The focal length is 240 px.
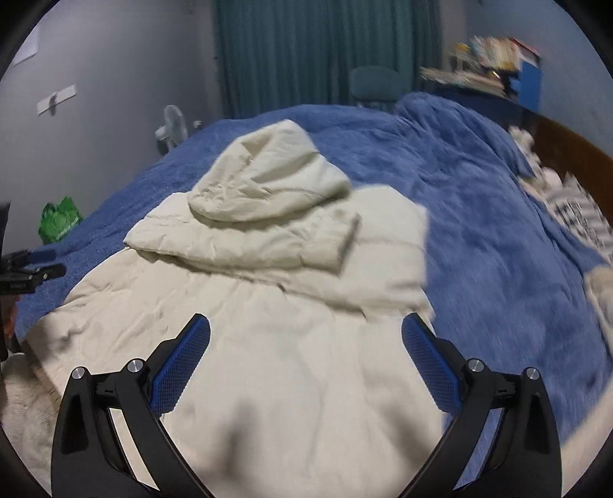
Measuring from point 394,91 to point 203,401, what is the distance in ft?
5.471

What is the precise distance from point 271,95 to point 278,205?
2375 mm

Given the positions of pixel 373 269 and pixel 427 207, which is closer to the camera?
pixel 373 269

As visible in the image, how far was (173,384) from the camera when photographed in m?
0.067

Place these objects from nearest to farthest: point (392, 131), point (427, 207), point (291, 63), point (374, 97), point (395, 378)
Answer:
point (395, 378) → point (427, 207) → point (392, 131) → point (374, 97) → point (291, 63)

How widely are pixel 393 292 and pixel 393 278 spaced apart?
18mm

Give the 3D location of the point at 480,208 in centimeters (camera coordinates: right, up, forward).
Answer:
(39.4, 10.1, 42.6)

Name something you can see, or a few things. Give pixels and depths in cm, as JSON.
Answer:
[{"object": "blue bedspread", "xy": [478, 229], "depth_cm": 38.2}, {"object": "large cream hooded coat", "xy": [267, 313], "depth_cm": 25.8}]

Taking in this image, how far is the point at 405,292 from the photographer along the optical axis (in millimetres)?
267

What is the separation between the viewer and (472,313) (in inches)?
9.84

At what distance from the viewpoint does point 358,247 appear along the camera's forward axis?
32.1 cm

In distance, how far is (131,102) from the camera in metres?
1.214

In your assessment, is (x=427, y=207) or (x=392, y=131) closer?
(x=427, y=207)

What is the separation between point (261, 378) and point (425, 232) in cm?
31.3

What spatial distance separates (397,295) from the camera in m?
0.265

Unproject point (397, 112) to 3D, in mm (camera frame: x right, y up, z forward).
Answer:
(390, 609, 846)

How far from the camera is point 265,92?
2065mm

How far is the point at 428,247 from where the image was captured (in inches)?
15.02
